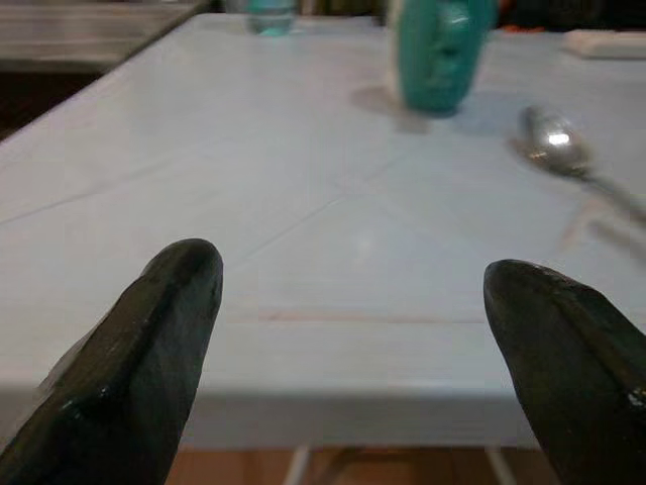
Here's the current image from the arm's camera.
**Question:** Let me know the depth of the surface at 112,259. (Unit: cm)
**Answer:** Roughly 18.1 centimetres

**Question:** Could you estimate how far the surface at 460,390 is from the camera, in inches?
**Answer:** Roughly 5.7 inches

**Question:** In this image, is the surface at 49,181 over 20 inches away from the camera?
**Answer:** No

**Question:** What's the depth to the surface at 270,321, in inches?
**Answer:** Roughly 6.1 inches

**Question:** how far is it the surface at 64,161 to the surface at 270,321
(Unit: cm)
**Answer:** Roughly 19.0 centimetres

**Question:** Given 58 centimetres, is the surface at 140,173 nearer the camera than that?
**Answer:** Yes

